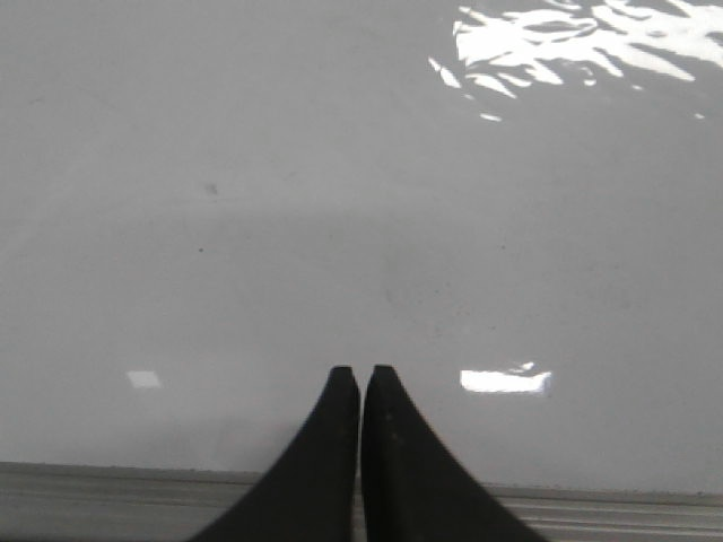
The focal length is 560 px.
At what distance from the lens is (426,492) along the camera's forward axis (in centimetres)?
7.1

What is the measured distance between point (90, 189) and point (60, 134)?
2.0cm

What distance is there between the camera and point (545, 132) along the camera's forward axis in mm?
159

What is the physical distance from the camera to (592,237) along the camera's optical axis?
15.3 centimetres

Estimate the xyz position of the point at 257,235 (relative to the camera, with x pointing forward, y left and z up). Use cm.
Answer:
(16.0, 3.0, 0.4)

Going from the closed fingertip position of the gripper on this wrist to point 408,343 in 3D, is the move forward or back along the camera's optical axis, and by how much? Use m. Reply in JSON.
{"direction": "forward", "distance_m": 0.035}

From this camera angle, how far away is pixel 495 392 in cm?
14.8

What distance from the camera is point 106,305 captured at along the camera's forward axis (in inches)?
6.43

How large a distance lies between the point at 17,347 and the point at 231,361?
0.065 m

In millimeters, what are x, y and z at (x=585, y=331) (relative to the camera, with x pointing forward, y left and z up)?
(149, -60, -22)

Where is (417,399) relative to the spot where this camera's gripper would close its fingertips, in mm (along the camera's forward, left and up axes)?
(35, -15, -8)

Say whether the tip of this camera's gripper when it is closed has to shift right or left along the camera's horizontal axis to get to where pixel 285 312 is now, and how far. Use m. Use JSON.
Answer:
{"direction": "left", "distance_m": 0.021}

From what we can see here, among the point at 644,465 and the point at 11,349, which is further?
the point at 11,349

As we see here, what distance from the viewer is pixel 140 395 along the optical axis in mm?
160

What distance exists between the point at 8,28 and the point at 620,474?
21.7 cm

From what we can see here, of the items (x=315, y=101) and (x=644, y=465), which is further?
(x=315, y=101)

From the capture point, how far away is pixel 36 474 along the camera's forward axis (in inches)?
6.27

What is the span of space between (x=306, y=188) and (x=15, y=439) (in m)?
0.111

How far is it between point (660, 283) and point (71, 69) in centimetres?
18.1

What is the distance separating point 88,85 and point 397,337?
0.119m

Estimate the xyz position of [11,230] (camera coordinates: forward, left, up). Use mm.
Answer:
(168, 105, 5)

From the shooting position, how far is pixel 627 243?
15.3 cm

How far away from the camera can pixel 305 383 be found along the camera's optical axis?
154 mm

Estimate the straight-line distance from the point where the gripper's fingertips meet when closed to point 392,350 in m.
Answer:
0.037
